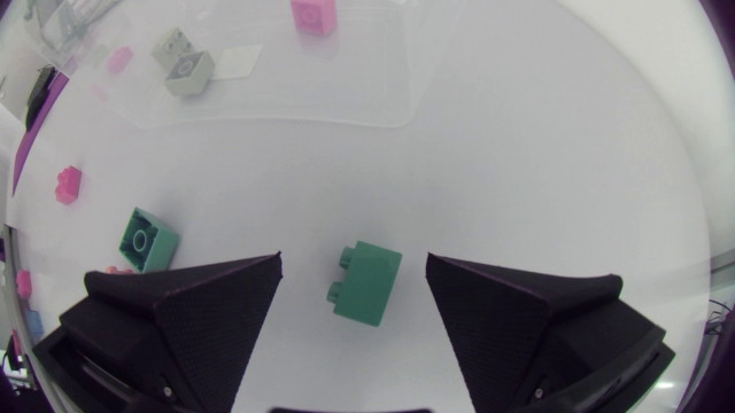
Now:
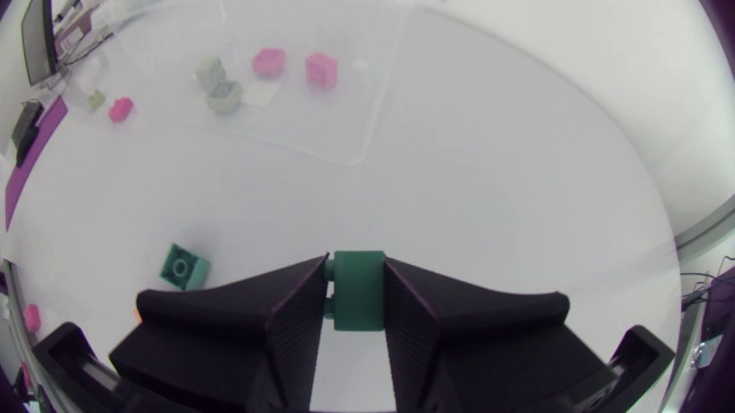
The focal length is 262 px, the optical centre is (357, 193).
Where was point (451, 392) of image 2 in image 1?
on the gripper
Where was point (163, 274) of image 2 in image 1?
[122, 247]
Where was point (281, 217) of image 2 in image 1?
[274, 181]
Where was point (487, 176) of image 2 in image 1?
[556, 154]
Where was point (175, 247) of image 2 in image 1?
[137, 214]
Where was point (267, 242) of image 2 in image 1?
[250, 216]
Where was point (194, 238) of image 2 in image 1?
[167, 205]
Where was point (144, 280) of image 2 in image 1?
[112, 251]
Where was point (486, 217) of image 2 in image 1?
[553, 209]
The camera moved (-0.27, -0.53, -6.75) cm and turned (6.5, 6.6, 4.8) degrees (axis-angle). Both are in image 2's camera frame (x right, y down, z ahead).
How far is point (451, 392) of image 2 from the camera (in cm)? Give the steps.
Match in image 1: it moves with the camera, so can't triangulate
Depth ≈ 3.2 cm
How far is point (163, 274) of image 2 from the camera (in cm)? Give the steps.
Match in image 1: (122, 247)
Lens distortion: too large to triangulate
Depth ≈ 15.6 cm
